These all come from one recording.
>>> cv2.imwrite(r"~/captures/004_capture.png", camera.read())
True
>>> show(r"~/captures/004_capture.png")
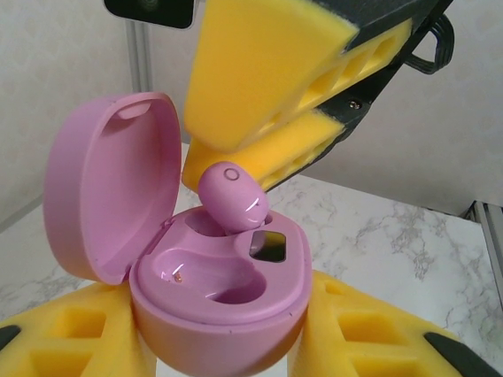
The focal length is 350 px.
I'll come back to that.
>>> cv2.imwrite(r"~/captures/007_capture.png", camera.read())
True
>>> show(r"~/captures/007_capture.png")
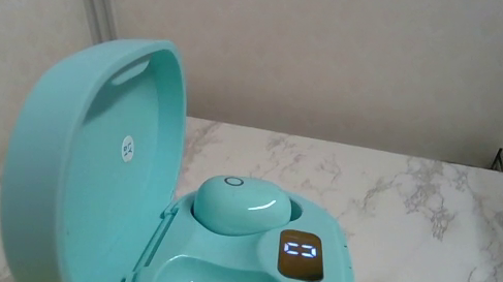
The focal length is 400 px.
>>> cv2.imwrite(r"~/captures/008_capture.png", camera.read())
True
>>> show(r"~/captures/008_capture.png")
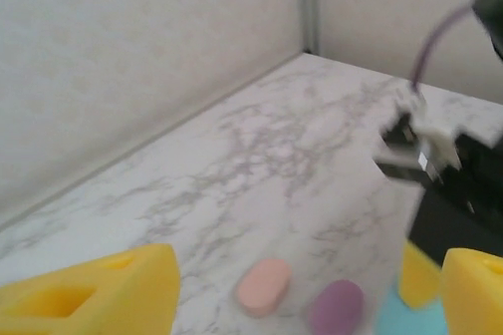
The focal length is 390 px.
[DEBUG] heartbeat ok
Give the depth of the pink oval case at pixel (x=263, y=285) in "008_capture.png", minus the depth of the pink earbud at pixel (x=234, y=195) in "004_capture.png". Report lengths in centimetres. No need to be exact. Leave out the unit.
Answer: 29
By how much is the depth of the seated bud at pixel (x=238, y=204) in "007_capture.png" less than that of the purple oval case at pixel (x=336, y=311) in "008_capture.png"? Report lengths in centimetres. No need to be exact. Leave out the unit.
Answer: 27
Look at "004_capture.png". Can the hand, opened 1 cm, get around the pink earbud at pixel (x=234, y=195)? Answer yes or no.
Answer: no
